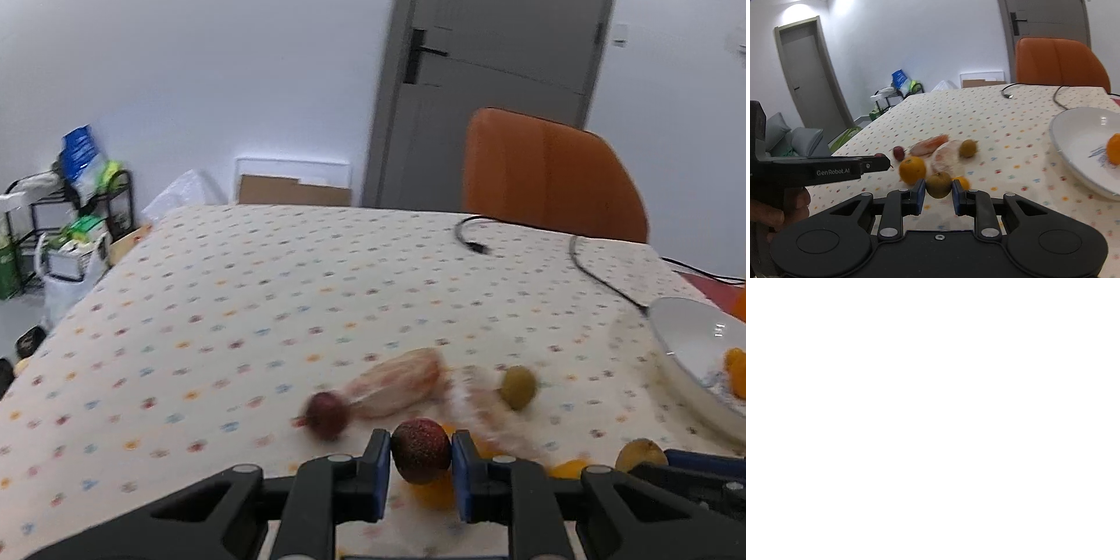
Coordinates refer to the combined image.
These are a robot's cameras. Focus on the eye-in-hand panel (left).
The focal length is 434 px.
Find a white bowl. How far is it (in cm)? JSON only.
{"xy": [696, 351], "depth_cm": 35.8}
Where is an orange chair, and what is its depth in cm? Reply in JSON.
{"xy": [550, 182], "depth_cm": 74.7}
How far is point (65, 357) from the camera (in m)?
0.213
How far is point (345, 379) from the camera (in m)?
0.258
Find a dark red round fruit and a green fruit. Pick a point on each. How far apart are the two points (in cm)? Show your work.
Dark red round fruit: pixel (421, 451), depth ≈ 13.8 cm
Green fruit: pixel (518, 387), depth ≈ 25.4 cm
Difference across the image ≈ 5.8 cm
Depth difference = 25.4 − 13.8 = 11.6 cm
Distance = √(difference across the image² + depth difference²) = √(5.8² + 11.6²) = 13.0 cm
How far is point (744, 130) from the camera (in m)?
0.843
